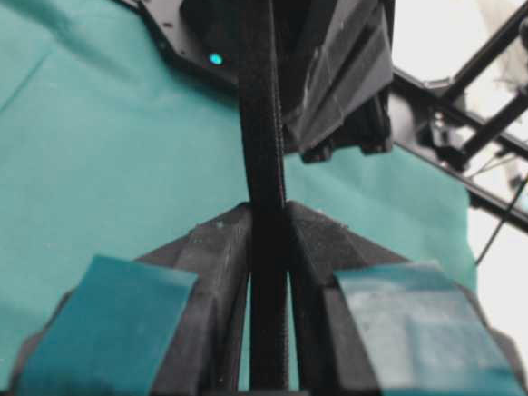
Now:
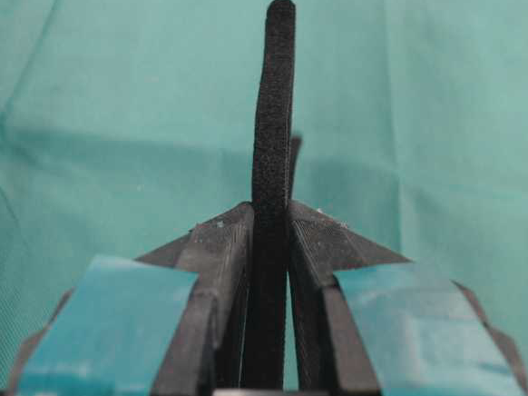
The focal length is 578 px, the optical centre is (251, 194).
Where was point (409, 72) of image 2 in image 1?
hidden
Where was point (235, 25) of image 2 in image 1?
[136, 217]
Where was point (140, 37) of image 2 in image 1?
[45, 205]
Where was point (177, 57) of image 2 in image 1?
[74, 235]
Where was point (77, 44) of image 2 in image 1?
out of view
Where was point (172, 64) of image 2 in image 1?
[67, 241]
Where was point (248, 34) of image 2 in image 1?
[145, 228]
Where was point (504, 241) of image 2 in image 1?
out of view
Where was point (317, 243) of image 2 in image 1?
on the gripper
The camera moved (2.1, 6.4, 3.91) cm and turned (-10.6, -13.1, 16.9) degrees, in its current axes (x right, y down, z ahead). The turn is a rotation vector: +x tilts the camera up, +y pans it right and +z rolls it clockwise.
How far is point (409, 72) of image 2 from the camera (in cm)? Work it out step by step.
Match in image 1: hidden, so can't triangulate
Depth ≈ 39.8 cm
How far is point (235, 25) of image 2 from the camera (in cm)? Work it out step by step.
Match in image 1: (136, 217)
Lens distortion: small
Corrected for the turn = (136, 217) rotated by (10.6, 13.1, -16.9) degrees = (264, 124)
Disparity in y = 124 − 25 = 99 px
Pixels from centre = 124 − 194 = -70 px
Depth = (focal length × move down − pixels from centre × move ahead) / disparity = (578 × 6.4 − (-70) × 3.91) / 99 = (3699.2 − (-273.7)) / 99 = 3972.9 / 99 = 40.1 cm
